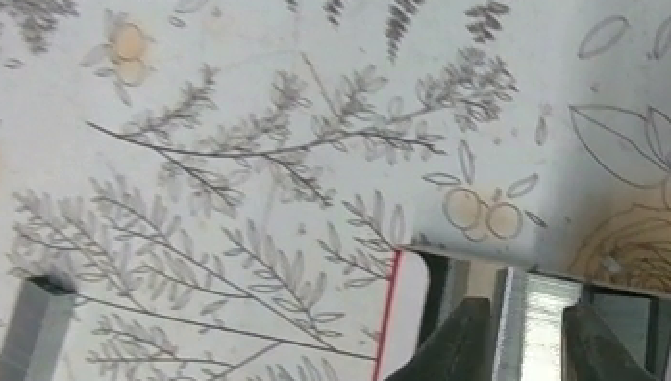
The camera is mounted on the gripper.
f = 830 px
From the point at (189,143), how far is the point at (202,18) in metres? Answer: Estimated: 0.032 m.
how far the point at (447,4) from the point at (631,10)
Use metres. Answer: Straight line: 0.043 m.
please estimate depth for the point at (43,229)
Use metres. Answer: That's 0.255 m.
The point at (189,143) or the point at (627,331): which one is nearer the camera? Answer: The point at (627,331).
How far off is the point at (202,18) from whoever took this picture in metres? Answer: 0.227 m, roughly.
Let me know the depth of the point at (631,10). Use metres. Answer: Depth: 0.170 m.
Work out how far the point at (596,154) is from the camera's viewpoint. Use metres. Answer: The camera is 0.174 m from the point at (596,154).
